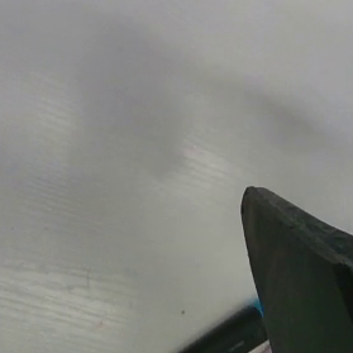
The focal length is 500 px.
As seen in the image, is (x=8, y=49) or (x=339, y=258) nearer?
(x=339, y=258)

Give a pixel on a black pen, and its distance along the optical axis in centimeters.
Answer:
(218,348), 34.0 centimeters

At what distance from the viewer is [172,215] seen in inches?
12.57

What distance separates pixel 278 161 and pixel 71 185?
154 millimetres

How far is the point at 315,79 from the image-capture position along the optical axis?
36.5 cm

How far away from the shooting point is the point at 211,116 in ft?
1.063

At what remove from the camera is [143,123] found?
11.77 inches

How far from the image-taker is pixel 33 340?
0.283 m

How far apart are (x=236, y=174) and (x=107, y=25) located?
132 millimetres

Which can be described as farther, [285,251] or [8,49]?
[8,49]

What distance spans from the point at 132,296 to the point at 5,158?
0.388 ft

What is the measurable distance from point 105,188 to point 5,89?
0.082 metres

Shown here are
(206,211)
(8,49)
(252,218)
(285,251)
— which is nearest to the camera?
(285,251)

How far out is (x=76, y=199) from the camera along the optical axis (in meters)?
0.284

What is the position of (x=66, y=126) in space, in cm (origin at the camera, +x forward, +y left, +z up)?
(27.4, 6.2, 2.9)

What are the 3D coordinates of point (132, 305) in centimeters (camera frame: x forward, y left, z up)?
(31.4, 2.8, -8.0)

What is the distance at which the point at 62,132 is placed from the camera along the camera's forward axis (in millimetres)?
274

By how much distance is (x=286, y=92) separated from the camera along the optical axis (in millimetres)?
353
